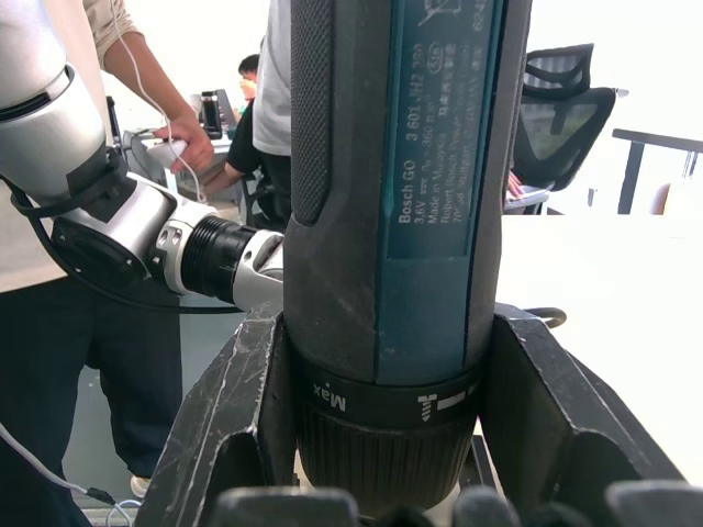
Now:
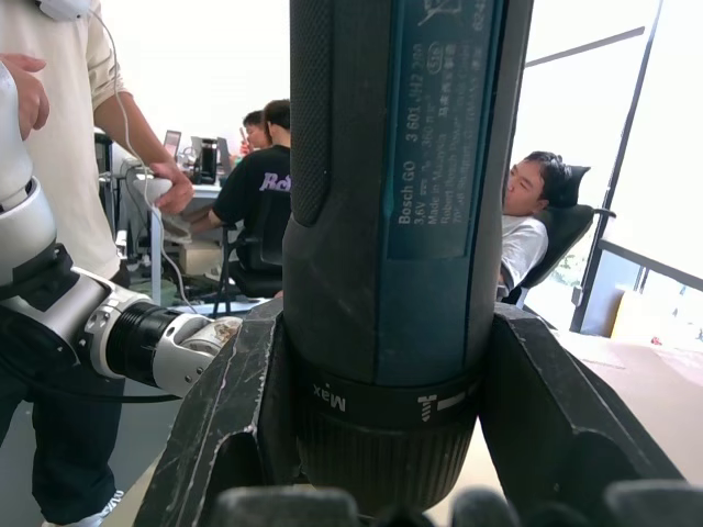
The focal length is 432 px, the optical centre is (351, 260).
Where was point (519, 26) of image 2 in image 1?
on the gripper
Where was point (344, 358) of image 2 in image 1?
on the gripper
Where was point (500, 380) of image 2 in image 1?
on the gripper
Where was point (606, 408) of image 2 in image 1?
on the gripper
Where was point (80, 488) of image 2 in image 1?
[159, 444]
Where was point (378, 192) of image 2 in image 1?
on the gripper
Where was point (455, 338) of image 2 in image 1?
on the gripper
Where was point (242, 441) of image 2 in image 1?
on the gripper
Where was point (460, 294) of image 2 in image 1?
on the gripper
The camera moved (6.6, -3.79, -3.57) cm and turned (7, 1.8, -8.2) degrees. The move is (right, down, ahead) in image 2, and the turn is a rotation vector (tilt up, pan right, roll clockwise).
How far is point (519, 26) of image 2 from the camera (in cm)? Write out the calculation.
Match in image 1: it moves with the camera, so can't triangulate
Depth ≈ 5.8 cm
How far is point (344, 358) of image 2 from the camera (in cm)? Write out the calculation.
Match in image 1: it moves with the camera, so can't triangulate
Depth ≈ 6.9 cm
